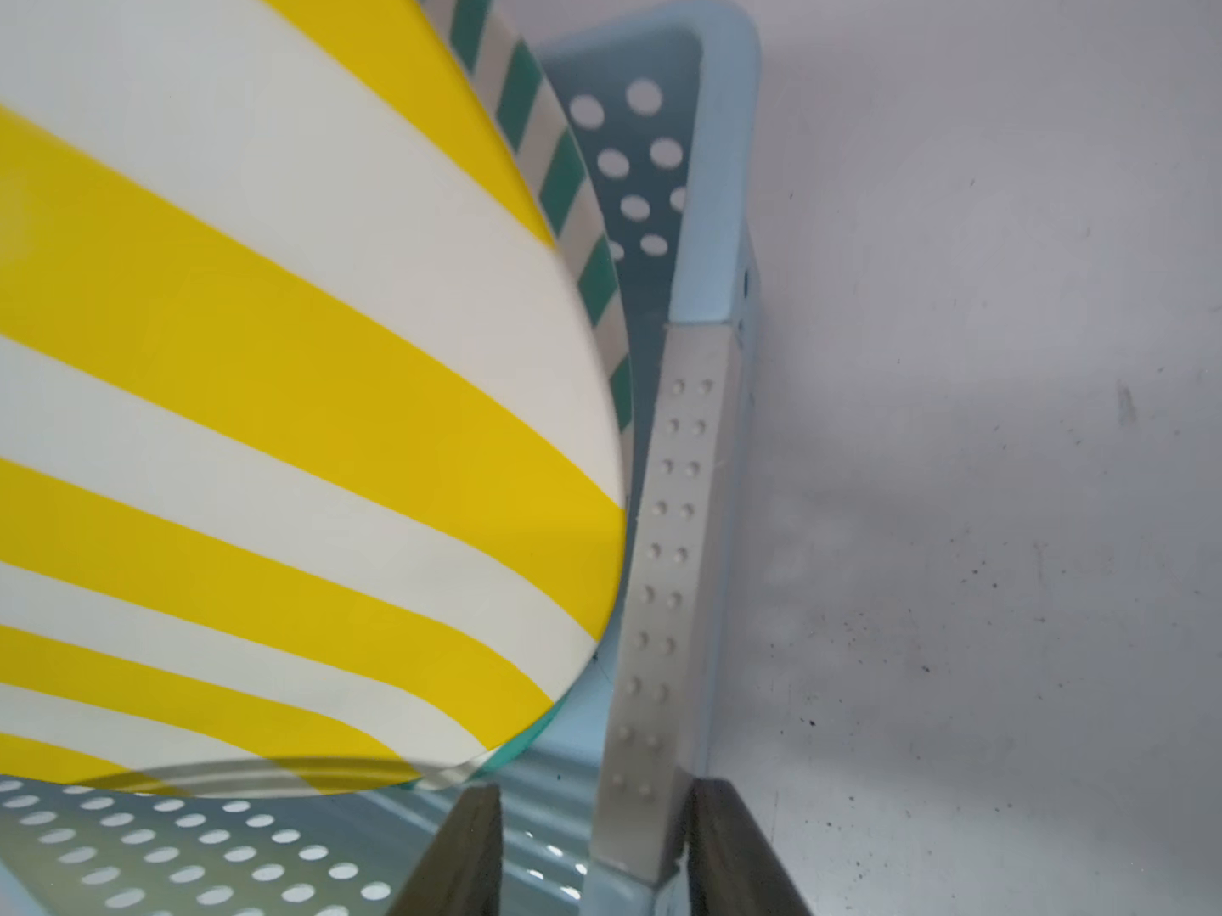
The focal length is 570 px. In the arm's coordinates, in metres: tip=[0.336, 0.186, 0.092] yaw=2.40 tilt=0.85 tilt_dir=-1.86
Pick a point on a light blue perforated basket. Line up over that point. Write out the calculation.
Light blue perforated basket: pixel (723, 165)
Spot straight below the gripper: (538, 791)
Offset right in the picture ~ 0.039 m
Offset up in the picture ~ 0.098 m
Picture right, in the arm's axes = (cos(yaw), sin(yaw)) = (cos(2.40), sin(2.40)) = (-0.737, 0.675)
Picture up, in the arm's axes = (-sin(yaw), cos(yaw)) = (-0.675, -0.737)
Move = offset right * picture right + offset up * picture up = 0.039 * (-0.737, 0.675) + 0.098 * (-0.675, -0.737) = (-0.095, -0.046) m
Target = tip + move = (0.336, 0.186) + (-0.095, -0.046) = (0.241, 0.140) m
Length of the move = sqrt((-0.095)**2 + (-0.046)**2) = 0.106 m
Already lined up (within 0.02 m)? 0.106 >= 0.02, so no
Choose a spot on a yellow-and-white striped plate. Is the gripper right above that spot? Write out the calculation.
Yellow-and-white striped plate: pixel (142, 387)
Spot straight below the gripper: (538, 791)
Offset right in the picture ~ -0.043 m
Offset up in the picture ~ 0.057 m
Picture right, in the arm's axes = (cos(yaw), sin(yaw)) = (cos(2.40), sin(2.40)) = (-0.737, 0.675)
Picture up, in the arm's axes = (-sin(yaw), cos(yaw)) = (-0.675, -0.737)
Move = offset right * picture right + offset up * picture up = -0.043 * (-0.737, 0.675) + 0.057 * (-0.675, -0.737) = (-0.007, -0.071) m
Target = tip + move = (0.336, 0.186) + (-0.007, -0.071) = (0.329, 0.115) m
Length of the move = sqrt((-0.007)**2 + (-0.071)**2) = 0.071 m
Lined up (within 0.02 m)? 0.071 >= 0.02, so no
